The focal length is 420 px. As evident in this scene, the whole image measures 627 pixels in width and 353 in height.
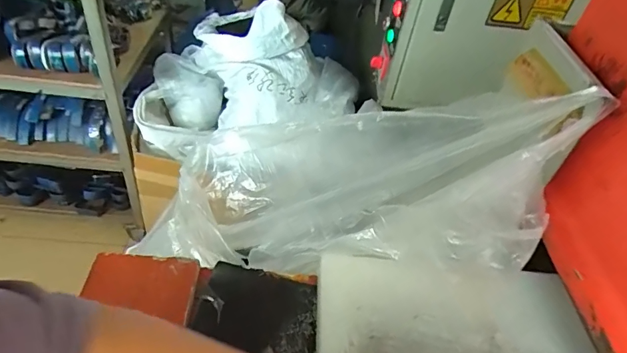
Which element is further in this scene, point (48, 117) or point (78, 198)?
point (78, 198)

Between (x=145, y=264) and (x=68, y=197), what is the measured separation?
47.34 inches

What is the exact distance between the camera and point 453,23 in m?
0.85

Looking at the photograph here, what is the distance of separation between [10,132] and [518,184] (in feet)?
4.67

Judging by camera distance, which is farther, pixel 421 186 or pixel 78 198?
pixel 78 198

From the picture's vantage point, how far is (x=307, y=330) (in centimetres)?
44.9

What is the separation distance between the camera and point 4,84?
1072 mm

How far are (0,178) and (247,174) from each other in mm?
1145

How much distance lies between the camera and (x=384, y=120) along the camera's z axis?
54.9 centimetres

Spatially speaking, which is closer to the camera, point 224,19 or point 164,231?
point 164,231

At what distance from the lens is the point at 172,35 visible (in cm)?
225.1

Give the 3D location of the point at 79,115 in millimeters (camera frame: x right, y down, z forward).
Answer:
(-728, -189, 1313)

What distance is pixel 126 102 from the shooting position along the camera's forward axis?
1.40m

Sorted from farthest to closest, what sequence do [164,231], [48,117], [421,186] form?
[48,117]
[164,231]
[421,186]

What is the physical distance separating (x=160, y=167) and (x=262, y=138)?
0.61m

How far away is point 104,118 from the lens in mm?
1332

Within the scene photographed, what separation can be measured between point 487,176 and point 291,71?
92.4 centimetres

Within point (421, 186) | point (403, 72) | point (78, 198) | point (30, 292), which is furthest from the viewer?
point (78, 198)

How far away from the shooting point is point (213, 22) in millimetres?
1398

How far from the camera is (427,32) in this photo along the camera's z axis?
873 mm

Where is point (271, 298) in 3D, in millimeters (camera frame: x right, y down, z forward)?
(-45, 129, 448)

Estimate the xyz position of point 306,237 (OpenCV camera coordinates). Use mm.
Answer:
(-8, 74, 515)

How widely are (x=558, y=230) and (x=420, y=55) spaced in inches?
21.92
